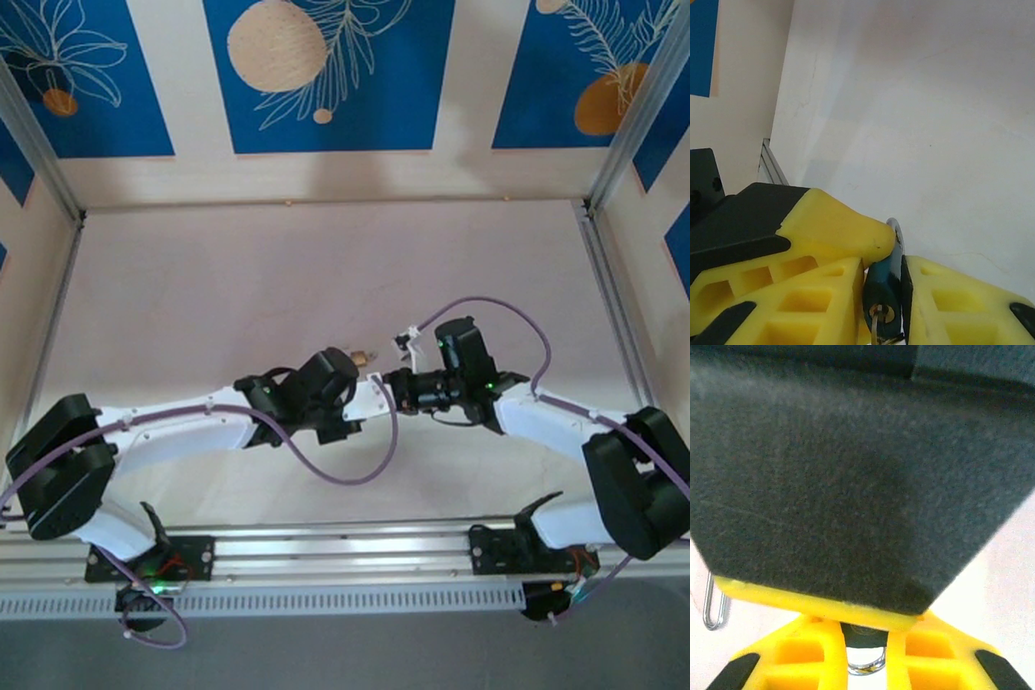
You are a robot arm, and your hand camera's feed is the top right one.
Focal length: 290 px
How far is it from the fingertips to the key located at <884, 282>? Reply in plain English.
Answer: From the fingertips, the distance to the key located at <884, 282> comes to 0.4in.
